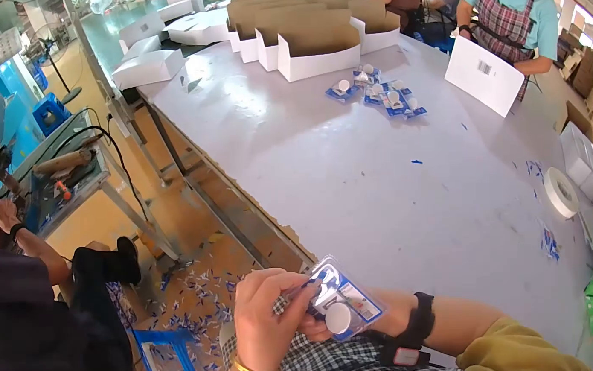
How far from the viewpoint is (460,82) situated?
2.649 feet

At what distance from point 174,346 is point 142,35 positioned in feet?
5.115

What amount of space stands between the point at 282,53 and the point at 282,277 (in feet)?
2.393

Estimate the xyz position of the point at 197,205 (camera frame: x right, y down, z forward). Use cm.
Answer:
(-55.3, 10.6, 138.1)

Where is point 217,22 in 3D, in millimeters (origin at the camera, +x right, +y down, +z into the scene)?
(-377, -832, 1092)

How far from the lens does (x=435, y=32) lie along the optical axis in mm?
1850

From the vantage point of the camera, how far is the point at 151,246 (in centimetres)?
112.9

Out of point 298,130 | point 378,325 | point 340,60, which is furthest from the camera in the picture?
point 340,60

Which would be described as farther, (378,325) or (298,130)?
(298,130)

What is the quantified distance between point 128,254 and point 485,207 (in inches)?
58.56

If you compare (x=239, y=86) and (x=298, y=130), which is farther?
(x=239, y=86)

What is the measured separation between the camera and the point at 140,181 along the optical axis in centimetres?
159.8

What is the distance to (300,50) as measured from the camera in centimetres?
74.0

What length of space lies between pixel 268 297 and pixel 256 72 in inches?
32.25

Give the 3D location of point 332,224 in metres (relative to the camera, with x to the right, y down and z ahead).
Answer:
(0.071, 0.076, 0.506)

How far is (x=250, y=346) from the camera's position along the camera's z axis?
0.229 m

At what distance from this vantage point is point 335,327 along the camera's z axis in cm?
25.6

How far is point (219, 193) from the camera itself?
1370mm

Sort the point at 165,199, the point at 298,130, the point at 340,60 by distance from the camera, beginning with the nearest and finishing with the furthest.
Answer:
1. the point at 298,130
2. the point at 340,60
3. the point at 165,199

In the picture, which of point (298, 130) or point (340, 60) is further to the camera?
point (340, 60)

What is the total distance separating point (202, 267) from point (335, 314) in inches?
43.17

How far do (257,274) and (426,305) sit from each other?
226 mm

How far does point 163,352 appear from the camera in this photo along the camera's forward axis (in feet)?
3.051
